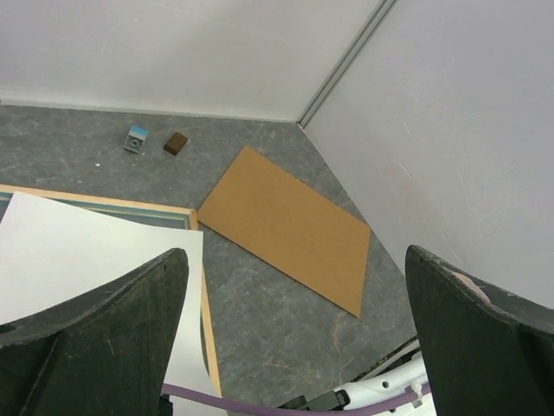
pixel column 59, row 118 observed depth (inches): 29.1
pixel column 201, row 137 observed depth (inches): 35.9
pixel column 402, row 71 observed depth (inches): 37.7
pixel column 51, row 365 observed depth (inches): 2.7
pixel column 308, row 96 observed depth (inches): 45.2
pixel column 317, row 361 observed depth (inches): 26.9
